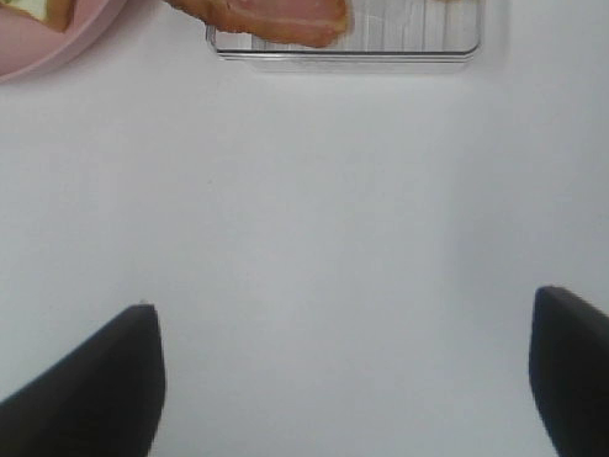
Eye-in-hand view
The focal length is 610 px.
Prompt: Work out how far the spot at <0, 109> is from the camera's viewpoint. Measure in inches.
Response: I'd estimate 14.7 in.

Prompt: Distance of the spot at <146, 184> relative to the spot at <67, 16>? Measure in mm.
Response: They're about 108 mm apart.

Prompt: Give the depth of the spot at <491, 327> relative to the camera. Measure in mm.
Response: Its depth is about 311 mm.

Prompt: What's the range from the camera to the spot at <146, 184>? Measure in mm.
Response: That's 353 mm.

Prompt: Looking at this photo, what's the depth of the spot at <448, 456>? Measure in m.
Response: About 0.316 m.

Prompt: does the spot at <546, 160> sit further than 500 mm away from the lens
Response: no

